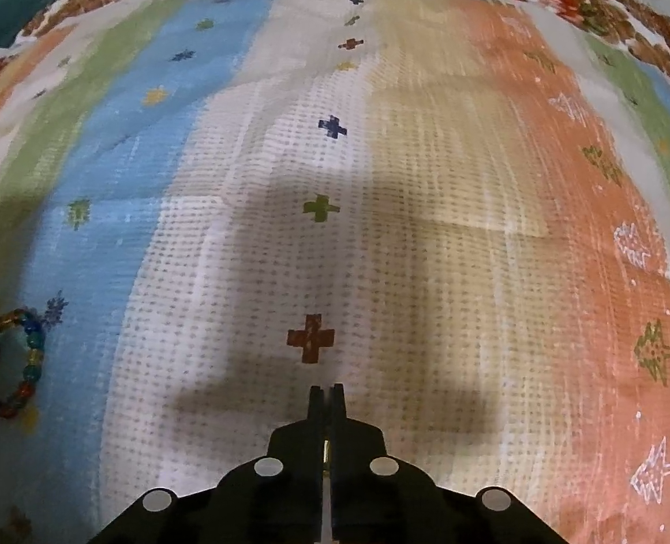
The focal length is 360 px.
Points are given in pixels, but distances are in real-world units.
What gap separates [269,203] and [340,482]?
124mm

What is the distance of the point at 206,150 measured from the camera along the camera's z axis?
179mm

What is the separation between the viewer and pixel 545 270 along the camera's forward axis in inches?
5.86

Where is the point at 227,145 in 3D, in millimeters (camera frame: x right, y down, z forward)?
(-58, -70, 179)

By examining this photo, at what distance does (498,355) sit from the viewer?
0.13 m

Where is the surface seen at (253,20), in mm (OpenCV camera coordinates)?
(-74, -238, 265)

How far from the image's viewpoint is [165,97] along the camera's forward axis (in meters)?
0.21

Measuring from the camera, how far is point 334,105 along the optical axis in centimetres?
19.1

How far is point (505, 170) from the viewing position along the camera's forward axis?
0.18m

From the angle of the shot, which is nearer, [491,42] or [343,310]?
[343,310]

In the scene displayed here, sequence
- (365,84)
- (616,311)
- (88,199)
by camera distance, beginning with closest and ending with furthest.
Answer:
(616,311)
(88,199)
(365,84)

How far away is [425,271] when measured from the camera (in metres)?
0.15

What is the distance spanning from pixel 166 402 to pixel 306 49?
255 mm

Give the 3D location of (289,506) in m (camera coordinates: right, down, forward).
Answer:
(-0.010, 0.049, 0.062)

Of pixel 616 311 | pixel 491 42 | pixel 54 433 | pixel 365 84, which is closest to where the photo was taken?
pixel 54 433

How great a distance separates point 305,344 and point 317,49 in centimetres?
22.4

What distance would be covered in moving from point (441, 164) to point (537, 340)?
10.0 cm

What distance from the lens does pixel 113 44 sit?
0.27m

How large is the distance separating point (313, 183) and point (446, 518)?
147mm

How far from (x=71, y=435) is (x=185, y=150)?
15.8 cm

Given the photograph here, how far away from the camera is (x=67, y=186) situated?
177 mm

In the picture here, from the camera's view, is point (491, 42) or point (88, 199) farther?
point (491, 42)

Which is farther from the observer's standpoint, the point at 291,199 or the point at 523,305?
the point at 291,199
